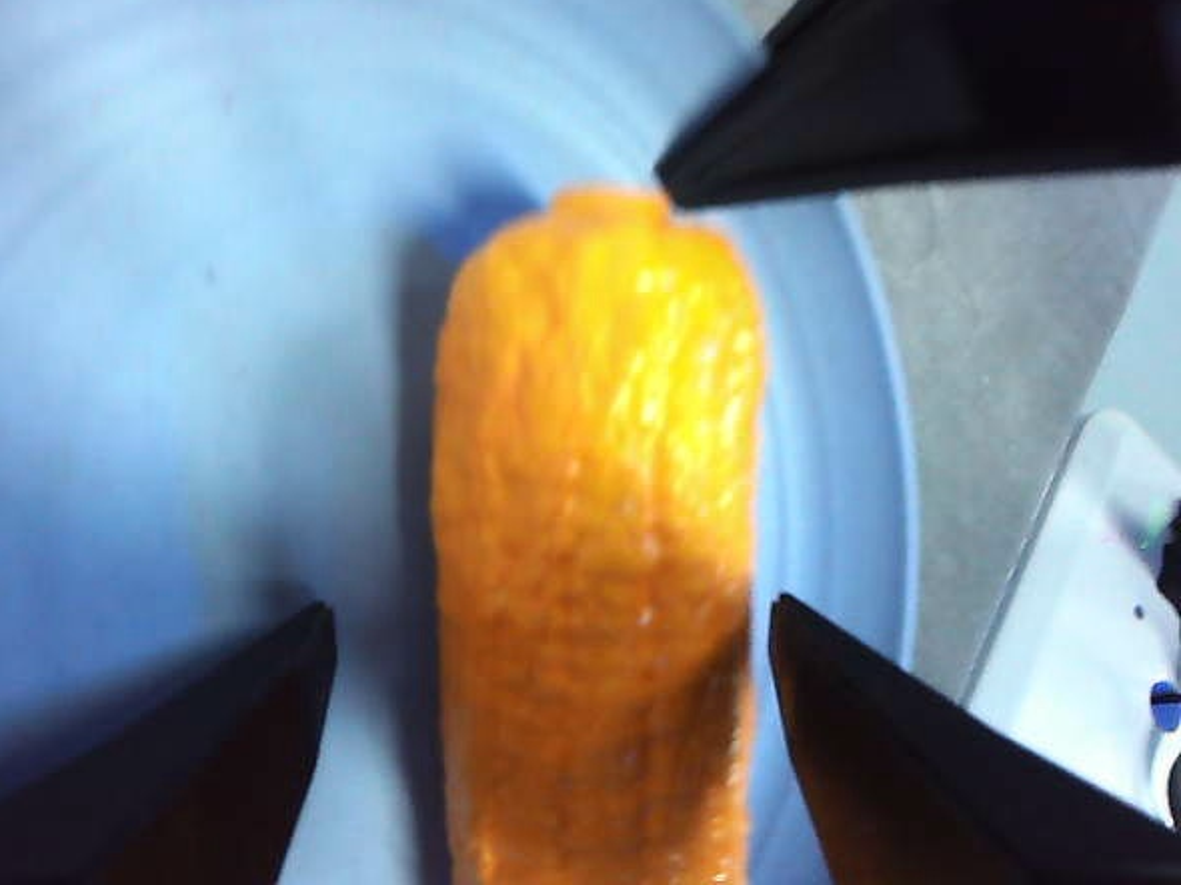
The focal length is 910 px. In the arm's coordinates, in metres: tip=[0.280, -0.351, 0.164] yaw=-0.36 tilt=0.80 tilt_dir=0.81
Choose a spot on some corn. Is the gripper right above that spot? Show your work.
Corn: at (591, 565)
Going straight down, the gripper lands at: (563, 623)
Offset right in the picture ≈ -0.002 m
Offset up in the picture ≈ 0.006 m
Picture right, in the arm's axes = (cos(yaw), sin(yaw)) = (cos(-0.36), sin(-0.36)) = (0.936, -0.352)
Picture up, in the arm's axes = (-sin(yaw), cos(yaw)) = (0.352, 0.936)
Move = offset right · picture right + offset up · picture up = -0.002 · (0.936, -0.352) + 0.006 · (0.352, 0.936) = (0.000, 0.006) m
Goal = tip + move = (0.280, -0.351) + (0.000, 0.006) = (0.280, -0.345) m
Distance to move = √(0.000² + 0.006²) = 0.006 m
Lined up (within 0.02 m)? 0.006 < 0.02, so yes
